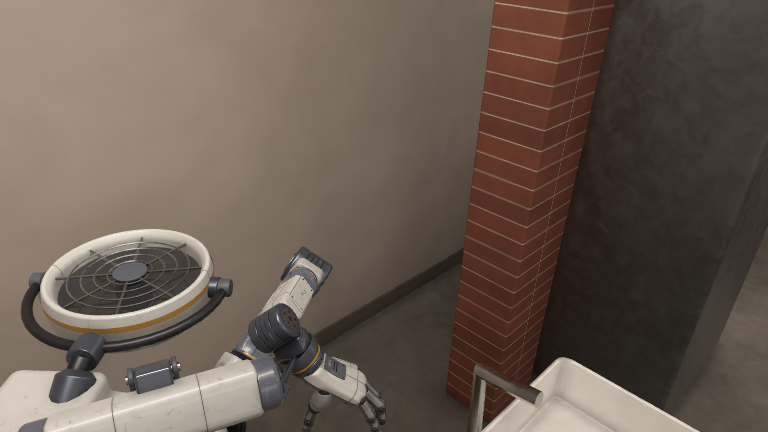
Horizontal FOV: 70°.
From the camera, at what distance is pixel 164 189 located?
1.814 meters

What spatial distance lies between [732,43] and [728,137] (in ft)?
0.931

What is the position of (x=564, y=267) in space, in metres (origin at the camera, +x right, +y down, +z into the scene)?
(0.759, 0.217, 2.291)

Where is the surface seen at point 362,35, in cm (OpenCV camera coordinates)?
(-8.6, -72.6, 219.1)

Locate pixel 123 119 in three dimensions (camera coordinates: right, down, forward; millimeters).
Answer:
(-781, -289, 1635)

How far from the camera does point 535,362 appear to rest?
8.453ft

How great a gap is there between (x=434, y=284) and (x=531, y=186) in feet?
5.012

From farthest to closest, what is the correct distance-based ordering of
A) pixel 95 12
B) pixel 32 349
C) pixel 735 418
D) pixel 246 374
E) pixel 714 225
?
pixel 735 418
pixel 714 225
pixel 32 349
pixel 95 12
pixel 246 374

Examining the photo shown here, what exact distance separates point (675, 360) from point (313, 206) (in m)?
1.554

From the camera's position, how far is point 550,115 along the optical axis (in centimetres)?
170.1

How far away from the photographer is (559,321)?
2.400m

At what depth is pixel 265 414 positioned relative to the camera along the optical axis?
2.353 metres

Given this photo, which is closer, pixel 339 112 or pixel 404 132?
pixel 339 112

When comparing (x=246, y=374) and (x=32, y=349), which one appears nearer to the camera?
(x=246, y=374)

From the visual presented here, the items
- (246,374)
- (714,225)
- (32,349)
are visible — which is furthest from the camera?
(714,225)

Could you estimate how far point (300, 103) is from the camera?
6.860ft

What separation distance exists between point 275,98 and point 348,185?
1.939 feet

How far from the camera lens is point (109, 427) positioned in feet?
2.106

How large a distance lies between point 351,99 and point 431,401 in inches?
54.21

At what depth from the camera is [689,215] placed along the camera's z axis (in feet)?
6.121

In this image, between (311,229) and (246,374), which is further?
(311,229)

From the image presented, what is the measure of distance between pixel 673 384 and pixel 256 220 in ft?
5.755

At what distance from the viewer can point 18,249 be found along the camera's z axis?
1.556 m
